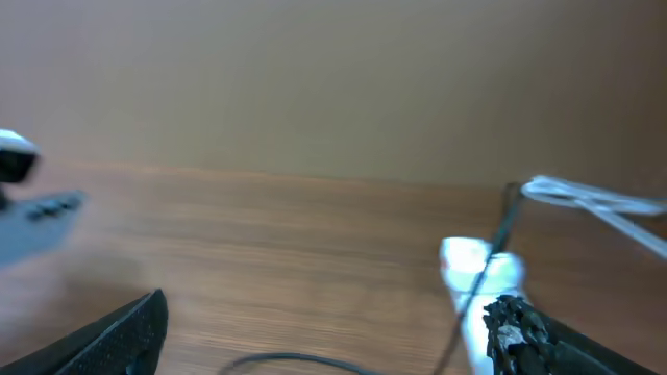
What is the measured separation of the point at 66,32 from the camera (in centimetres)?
56.5

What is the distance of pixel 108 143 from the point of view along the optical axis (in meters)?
0.648

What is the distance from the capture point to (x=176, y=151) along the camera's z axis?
64.3 centimetres

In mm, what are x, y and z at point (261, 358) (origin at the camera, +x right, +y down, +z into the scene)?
(-59, 146, 284)

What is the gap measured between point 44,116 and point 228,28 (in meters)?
0.411

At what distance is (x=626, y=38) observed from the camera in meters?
0.499

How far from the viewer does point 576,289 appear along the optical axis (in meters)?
0.380

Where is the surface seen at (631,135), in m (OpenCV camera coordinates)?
(0.503, -0.085, 0.560)

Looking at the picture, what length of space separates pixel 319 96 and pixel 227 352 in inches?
16.47

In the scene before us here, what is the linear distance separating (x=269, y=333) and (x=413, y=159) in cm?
41.0

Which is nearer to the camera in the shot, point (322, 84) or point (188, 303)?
point (188, 303)

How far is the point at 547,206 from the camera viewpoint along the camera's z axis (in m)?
0.564

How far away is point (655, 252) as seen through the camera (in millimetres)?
451

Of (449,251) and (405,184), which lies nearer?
(449,251)

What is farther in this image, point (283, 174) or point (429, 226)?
point (283, 174)

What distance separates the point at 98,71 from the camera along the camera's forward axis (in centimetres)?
58.9

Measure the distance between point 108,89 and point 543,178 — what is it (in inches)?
31.20

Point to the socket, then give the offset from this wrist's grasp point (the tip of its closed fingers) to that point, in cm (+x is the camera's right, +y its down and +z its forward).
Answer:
[504, 274], offset (17.1, 5.1, 23.4)
